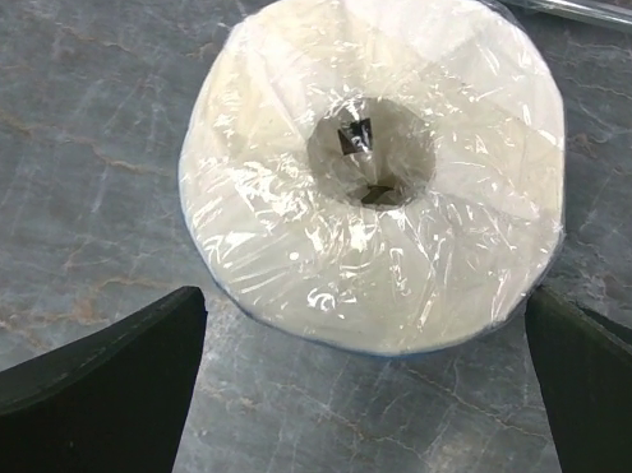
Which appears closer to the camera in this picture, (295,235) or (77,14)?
(295,235)

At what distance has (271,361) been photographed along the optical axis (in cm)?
24.7

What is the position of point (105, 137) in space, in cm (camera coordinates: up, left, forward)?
(4.8, 10.1, 27.8)

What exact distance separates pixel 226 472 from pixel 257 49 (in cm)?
17.7

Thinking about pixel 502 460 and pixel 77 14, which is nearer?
pixel 502 460

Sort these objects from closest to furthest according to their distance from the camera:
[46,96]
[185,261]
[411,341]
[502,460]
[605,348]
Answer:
[605,348], [411,341], [502,460], [185,261], [46,96]

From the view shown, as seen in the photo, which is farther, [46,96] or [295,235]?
[46,96]

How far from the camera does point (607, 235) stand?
0.23 m

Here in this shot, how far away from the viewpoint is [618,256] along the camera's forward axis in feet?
0.76

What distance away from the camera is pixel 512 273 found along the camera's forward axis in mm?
139

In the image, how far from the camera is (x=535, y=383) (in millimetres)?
229

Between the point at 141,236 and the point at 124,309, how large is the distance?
34 millimetres

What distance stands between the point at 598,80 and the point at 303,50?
164 mm

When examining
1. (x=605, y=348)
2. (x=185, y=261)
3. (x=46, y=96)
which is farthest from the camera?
(x=46, y=96)

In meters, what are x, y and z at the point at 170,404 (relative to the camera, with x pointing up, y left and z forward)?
(-0.038, 0.032, 0.127)

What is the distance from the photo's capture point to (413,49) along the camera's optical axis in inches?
6.02

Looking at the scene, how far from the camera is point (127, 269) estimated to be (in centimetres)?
26.4

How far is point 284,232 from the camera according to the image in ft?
0.49

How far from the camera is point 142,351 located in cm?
11.2

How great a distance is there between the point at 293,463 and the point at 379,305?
128mm

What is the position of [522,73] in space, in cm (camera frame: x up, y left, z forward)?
(4.5, -5.7, 14.7)

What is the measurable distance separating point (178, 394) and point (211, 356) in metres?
0.12

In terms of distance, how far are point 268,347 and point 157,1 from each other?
18.2 cm
